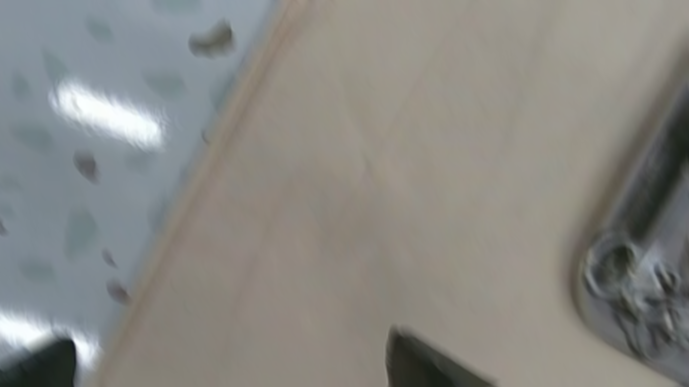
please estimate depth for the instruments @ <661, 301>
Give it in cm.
About 27.5 centimeters
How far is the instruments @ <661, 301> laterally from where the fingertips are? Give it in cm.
19.8 centimeters right
